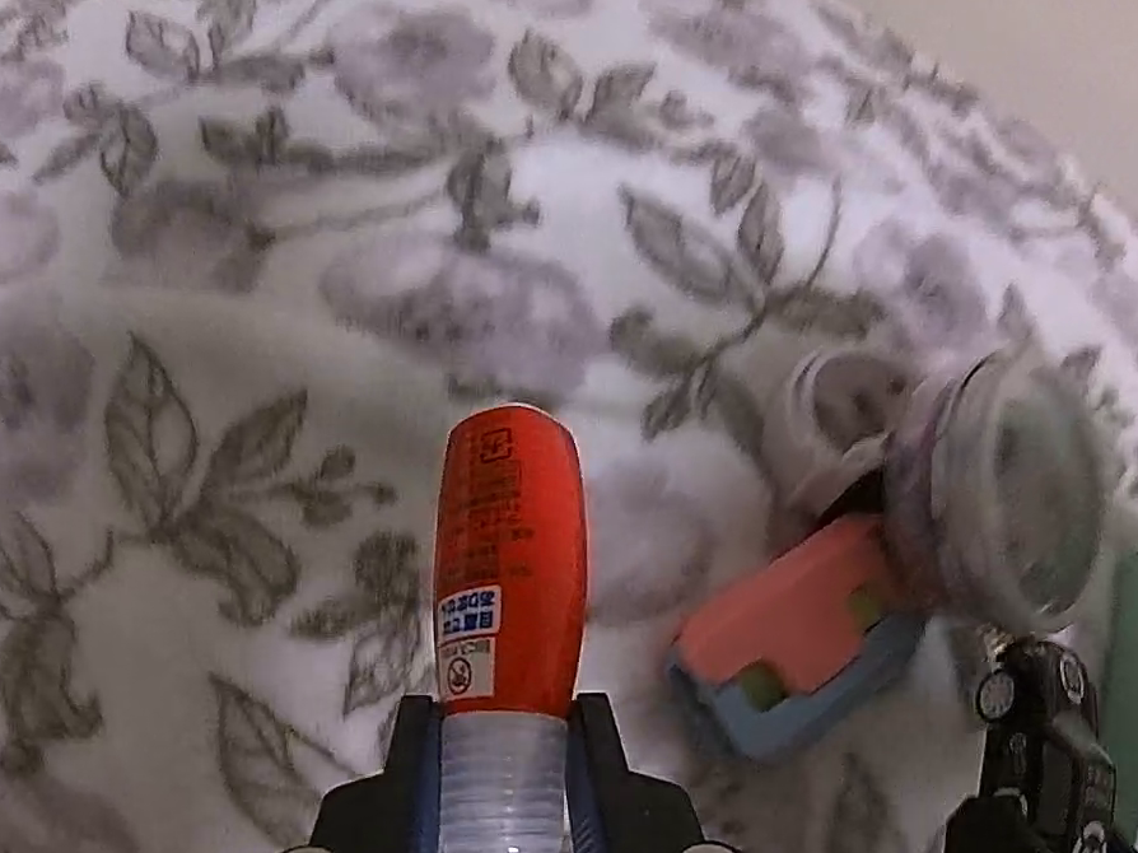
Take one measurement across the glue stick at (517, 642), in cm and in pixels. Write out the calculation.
True size ≈ 2.2 cm
Opposite edges: (435, 642), (581, 642)
Apparent size = 581 - 435 = 146 px
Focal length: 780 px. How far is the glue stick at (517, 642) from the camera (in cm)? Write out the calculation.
Depth = focal length * true size / apparent size = 780 * 2.2 / 146 = 11.8 cm
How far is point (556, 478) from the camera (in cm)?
12.5
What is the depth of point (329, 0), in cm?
25.7
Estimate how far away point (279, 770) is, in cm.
16.6
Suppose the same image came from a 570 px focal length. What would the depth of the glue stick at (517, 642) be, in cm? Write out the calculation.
Depth = focal length * true size / apparent size = 570 * 2.2 / 146 = 8.6 cm
